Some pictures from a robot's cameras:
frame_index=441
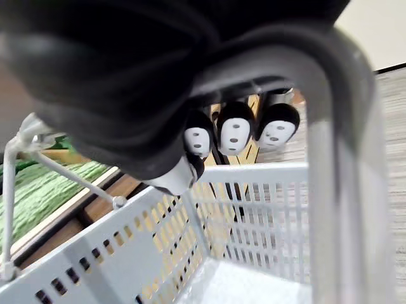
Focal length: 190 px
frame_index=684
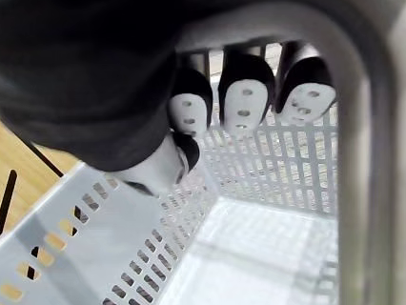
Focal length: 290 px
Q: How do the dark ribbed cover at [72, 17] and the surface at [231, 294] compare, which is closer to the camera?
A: The dark ribbed cover at [72, 17].
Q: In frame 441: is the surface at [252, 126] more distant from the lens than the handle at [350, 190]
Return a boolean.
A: True
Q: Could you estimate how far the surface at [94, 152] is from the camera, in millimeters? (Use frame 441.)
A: Approximately 72 mm.
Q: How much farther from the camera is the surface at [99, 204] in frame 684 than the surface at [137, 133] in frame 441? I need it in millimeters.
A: 183 mm.
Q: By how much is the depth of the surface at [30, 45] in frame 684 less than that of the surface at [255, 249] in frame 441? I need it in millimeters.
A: 252 mm.
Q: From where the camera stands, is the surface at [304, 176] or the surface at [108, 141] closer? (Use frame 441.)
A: The surface at [108, 141].
